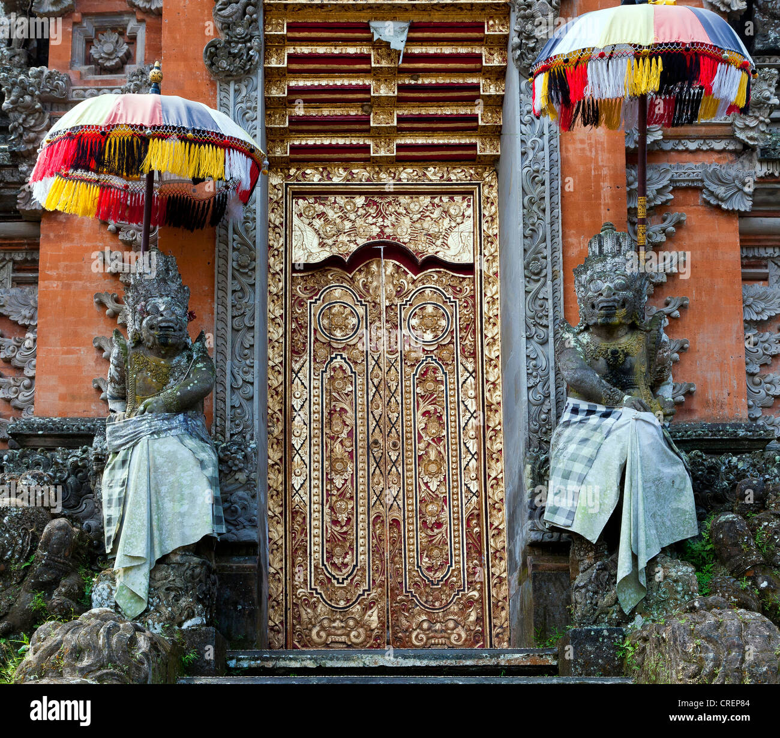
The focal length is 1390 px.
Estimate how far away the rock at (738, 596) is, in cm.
995.3
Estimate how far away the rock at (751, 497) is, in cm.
1077.3
